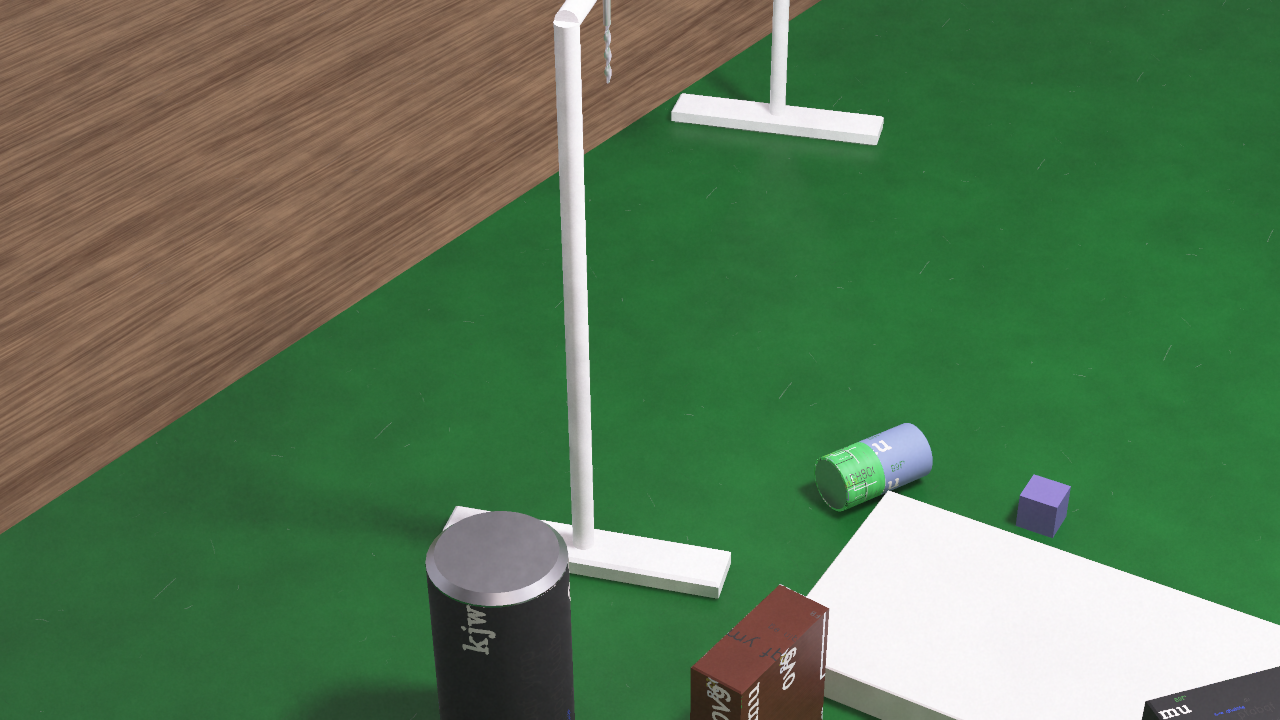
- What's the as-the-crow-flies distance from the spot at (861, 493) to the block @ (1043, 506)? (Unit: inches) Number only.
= 4.0
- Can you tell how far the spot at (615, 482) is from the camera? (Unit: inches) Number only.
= 44.2
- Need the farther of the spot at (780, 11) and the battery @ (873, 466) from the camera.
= spot at (780, 11)
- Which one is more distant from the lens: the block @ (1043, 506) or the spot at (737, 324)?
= spot at (737, 324)
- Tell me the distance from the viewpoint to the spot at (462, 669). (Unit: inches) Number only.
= 35.0
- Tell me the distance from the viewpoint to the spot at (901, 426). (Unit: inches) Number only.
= 43.8
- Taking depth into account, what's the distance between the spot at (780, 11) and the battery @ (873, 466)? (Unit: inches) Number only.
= 18.2
